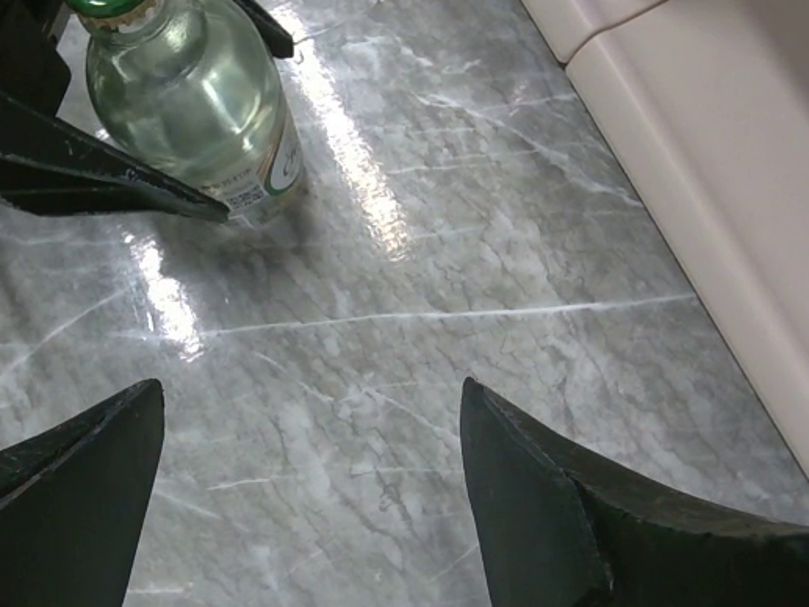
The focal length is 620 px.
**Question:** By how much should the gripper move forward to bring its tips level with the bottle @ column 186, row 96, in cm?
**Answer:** ~9.1 cm

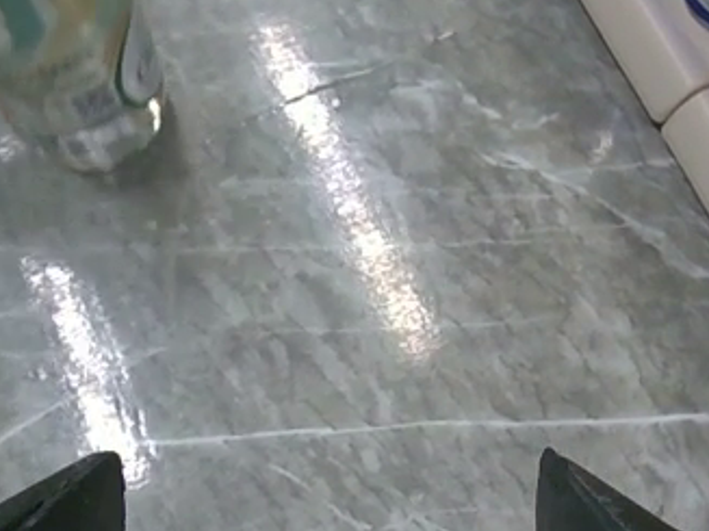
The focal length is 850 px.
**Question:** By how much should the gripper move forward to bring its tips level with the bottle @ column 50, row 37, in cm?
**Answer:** ~16.4 cm

